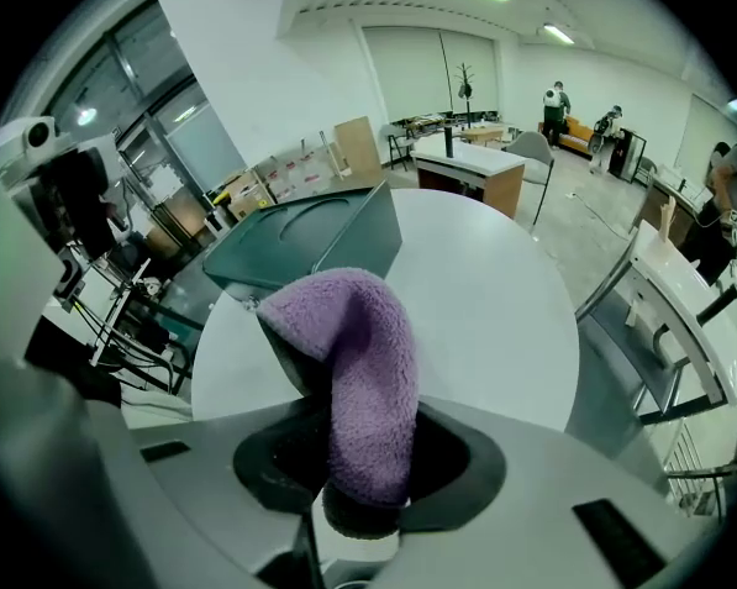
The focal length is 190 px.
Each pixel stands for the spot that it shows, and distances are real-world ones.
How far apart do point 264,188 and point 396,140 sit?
217.9 centimetres

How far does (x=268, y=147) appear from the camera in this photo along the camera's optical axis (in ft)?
7.03

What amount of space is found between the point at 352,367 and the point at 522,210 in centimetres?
234.6

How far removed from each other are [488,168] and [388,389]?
1050 mm

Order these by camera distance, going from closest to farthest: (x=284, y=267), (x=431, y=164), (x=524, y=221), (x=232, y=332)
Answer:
1. (x=284, y=267)
2. (x=232, y=332)
3. (x=431, y=164)
4. (x=524, y=221)

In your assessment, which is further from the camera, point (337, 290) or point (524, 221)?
point (524, 221)

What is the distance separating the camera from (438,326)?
0.15m

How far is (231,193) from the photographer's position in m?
2.03

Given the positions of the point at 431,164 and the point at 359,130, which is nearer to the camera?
the point at 431,164

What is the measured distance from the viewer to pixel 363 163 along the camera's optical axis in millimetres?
2827

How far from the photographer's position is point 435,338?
0.14 m

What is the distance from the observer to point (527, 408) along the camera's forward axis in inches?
3.60

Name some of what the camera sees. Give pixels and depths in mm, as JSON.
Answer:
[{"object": "box", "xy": [306, 237], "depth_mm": 162}, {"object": "purple fleecy cloth", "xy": [361, 378], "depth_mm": 75}]

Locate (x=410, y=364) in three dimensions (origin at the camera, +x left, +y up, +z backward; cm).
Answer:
(-1.8, -3.0, -7.5)

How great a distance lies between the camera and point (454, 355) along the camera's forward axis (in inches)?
5.22

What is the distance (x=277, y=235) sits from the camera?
189 millimetres

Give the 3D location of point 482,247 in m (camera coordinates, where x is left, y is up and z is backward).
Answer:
(-0.127, 0.054, -0.187)

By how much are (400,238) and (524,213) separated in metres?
2.15
